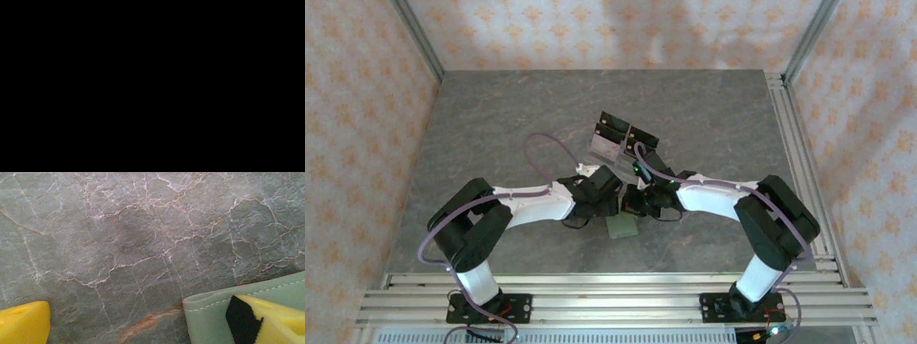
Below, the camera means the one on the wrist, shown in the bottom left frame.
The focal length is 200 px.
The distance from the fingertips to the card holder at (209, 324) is 33 millimeters.
